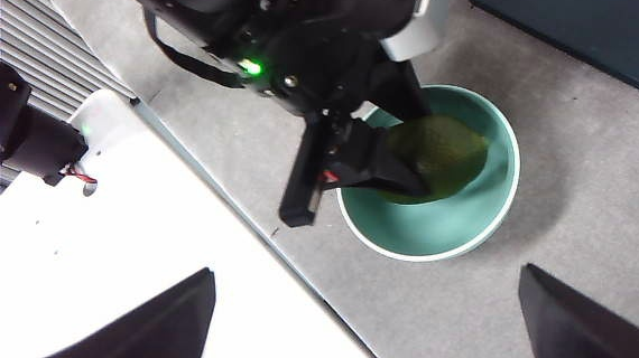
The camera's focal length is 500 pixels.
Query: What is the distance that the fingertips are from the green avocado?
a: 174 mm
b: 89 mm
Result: a
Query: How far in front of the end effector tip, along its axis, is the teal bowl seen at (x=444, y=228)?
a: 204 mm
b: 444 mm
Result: a
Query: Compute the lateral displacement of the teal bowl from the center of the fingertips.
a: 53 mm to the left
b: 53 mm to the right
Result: b
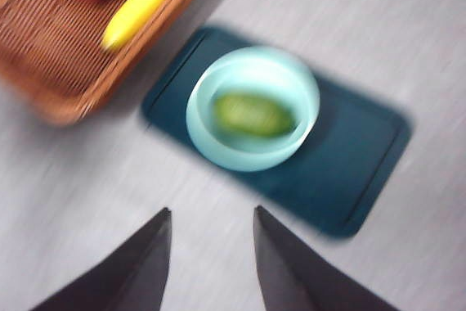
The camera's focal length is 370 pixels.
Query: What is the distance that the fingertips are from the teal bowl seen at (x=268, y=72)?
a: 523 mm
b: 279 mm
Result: b
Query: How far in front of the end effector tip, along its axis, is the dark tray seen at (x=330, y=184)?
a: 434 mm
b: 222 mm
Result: b
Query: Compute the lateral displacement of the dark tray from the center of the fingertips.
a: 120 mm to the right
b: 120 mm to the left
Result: a
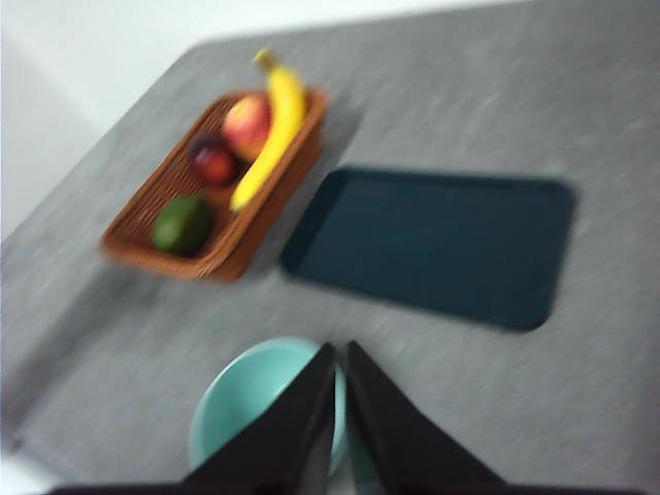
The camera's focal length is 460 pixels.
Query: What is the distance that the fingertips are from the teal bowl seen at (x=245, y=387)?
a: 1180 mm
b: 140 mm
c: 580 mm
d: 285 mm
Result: d
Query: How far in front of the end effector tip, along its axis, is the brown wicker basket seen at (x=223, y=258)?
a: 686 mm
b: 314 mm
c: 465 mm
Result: b
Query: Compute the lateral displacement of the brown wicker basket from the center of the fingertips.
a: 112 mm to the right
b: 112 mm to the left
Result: b
